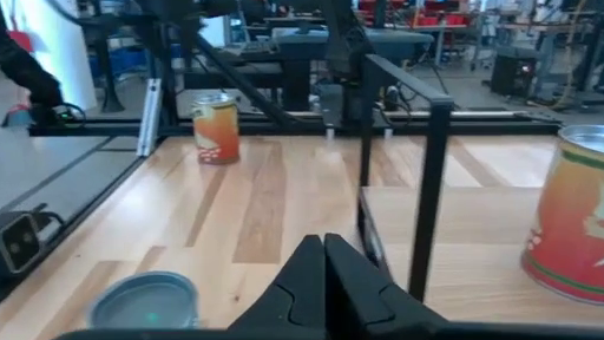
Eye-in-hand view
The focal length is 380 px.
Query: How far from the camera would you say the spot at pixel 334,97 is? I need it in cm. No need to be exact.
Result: 87 cm
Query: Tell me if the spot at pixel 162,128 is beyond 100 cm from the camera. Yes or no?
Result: No
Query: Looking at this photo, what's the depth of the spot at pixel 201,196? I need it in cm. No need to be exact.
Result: 50 cm
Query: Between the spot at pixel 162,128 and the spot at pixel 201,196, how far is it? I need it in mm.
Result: 298 mm
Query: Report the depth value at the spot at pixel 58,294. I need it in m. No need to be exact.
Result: 0.31 m
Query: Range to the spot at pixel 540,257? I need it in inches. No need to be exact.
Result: 11 in
